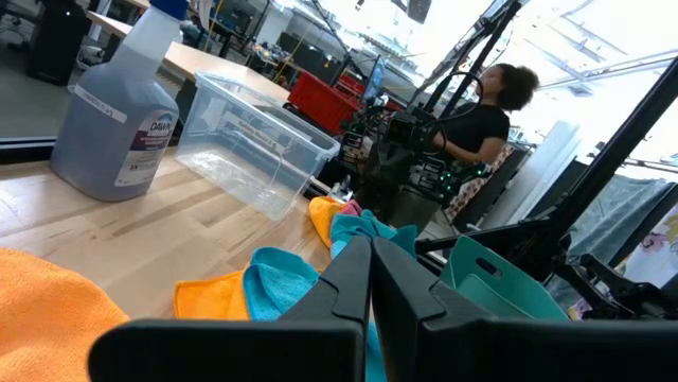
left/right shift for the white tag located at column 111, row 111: 25.1 cm left
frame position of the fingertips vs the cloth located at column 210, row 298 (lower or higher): higher
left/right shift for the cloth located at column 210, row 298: 14.2 cm left
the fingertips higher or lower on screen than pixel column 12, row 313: higher
